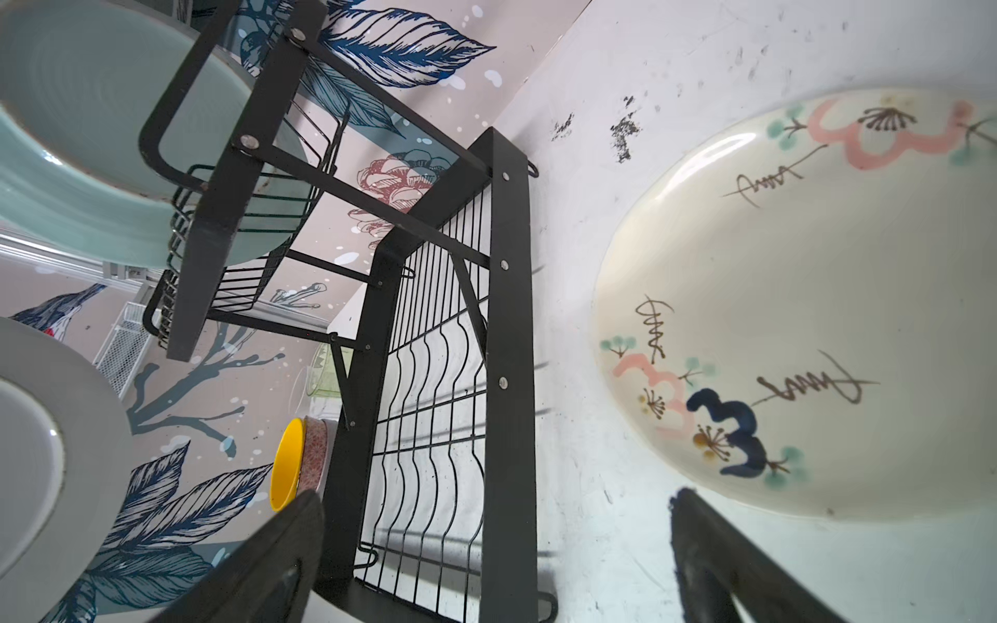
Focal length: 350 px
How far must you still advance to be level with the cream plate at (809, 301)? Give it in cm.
Looks like 9.0 cm.
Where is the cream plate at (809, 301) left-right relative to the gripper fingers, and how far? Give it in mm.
154 mm to the right, approximately.
